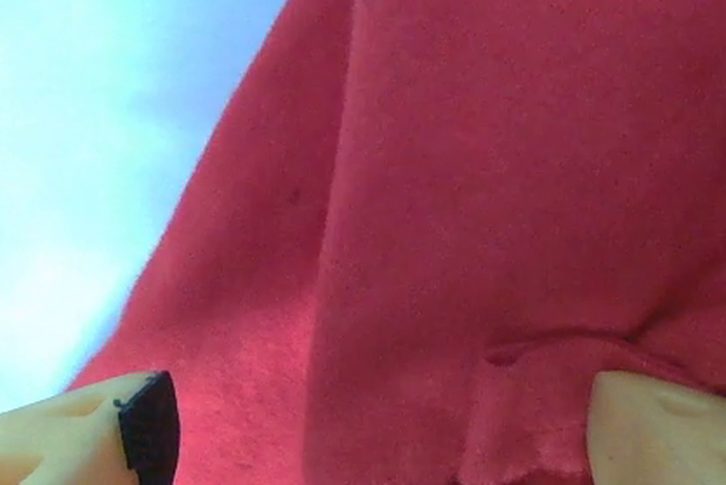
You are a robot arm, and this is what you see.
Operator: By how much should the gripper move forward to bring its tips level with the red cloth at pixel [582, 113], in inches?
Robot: 0.6 in
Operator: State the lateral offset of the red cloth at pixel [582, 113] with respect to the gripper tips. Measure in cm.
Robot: 2.7 cm to the right
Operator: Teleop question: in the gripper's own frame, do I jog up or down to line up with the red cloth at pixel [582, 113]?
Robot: up
